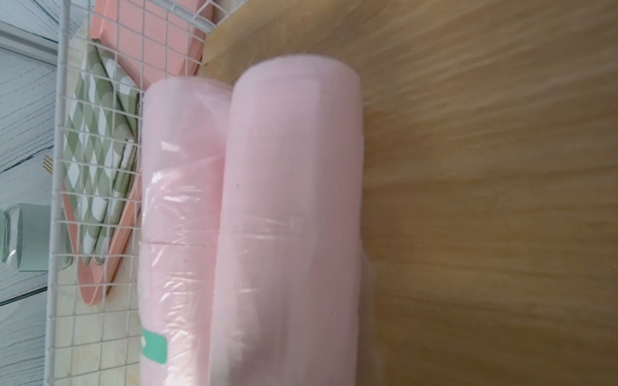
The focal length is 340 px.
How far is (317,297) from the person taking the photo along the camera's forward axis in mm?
86

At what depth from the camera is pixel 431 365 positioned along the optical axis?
0.324ft

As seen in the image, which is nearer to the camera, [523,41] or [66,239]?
[523,41]

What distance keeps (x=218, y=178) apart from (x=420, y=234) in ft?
0.218

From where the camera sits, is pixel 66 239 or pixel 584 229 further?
pixel 66 239

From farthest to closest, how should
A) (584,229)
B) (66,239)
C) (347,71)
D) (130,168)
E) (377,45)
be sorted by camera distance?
(66,239) → (130,168) → (377,45) → (347,71) → (584,229)

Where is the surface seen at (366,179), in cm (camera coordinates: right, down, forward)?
(1.9, -0.3, 12.2)

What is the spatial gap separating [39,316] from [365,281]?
2.041 ft

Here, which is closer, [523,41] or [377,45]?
[523,41]

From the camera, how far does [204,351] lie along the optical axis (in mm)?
105

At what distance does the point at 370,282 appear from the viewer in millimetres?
115

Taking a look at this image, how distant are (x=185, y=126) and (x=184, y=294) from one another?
0.054 m

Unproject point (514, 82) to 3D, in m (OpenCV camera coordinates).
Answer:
(0.051, -0.025, 0.097)

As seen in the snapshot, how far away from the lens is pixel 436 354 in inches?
3.87

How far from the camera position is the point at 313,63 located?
0.325 feet

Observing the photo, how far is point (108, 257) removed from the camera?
26.7cm

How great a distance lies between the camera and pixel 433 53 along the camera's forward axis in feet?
0.368

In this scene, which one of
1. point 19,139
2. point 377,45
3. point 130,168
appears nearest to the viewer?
point 377,45

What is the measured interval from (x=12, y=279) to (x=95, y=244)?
1.037ft

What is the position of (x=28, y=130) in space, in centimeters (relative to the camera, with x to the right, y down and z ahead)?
(-44.5, -9.3, 50.0)

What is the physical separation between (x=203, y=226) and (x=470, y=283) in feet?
0.269

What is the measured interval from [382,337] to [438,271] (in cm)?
2.7

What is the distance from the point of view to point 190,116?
4.61 inches
